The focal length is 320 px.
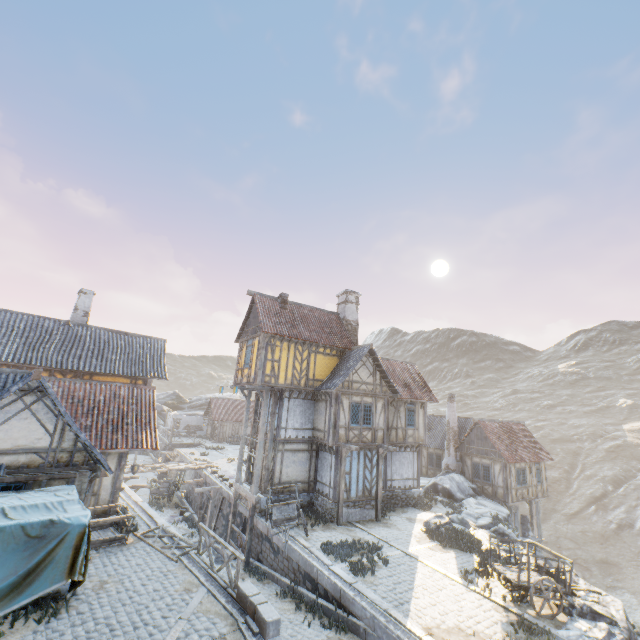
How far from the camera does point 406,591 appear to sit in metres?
11.3

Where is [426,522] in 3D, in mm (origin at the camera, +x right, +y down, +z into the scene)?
(6022, 11450, 18094)

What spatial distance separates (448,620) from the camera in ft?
32.4

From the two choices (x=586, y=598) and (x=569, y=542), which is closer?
(x=586, y=598)

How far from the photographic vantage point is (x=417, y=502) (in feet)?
70.0

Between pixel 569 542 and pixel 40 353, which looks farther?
pixel 569 542

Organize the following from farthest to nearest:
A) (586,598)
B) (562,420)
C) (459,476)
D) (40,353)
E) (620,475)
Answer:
1. (562,420)
2. (620,475)
3. (459,476)
4. (40,353)
5. (586,598)

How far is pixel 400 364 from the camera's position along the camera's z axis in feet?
83.3

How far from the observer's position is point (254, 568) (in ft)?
52.2

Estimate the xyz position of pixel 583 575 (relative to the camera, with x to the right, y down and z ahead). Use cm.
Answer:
(2638, 2557, 3203)

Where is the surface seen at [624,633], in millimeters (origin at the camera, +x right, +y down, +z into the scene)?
(9218, 9491, 9688)

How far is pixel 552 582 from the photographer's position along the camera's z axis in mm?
10695

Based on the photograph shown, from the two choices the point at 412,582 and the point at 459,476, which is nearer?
the point at 412,582

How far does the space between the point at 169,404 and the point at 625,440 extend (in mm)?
79776

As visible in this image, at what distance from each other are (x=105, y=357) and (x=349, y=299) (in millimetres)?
16948

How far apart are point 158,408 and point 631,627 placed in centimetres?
5975

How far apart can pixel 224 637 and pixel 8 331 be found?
63.1 feet

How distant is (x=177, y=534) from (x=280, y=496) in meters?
5.88

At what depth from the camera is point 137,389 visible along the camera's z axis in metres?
17.9

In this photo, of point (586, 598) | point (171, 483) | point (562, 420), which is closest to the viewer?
point (586, 598)

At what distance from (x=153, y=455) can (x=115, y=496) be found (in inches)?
1461

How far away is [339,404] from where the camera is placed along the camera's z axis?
18.7 metres

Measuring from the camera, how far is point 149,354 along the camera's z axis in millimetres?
22703
